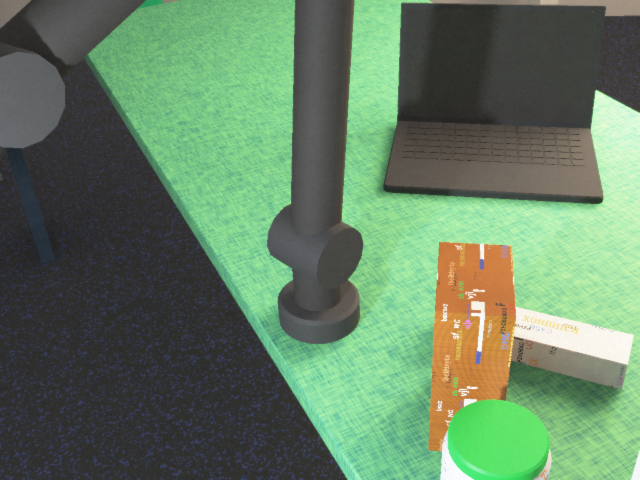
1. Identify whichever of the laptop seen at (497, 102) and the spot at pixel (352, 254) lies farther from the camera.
The laptop seen at (497, 102) sits farther back.
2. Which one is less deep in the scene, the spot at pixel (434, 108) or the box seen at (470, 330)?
It's the box seen at (470, 330).
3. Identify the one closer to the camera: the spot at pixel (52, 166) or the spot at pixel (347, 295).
That would be the spot at pixel (347, 295).
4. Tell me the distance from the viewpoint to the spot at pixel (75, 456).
I'd say 64.4 inches.
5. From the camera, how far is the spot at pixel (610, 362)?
About 31.5 inches from the camera.
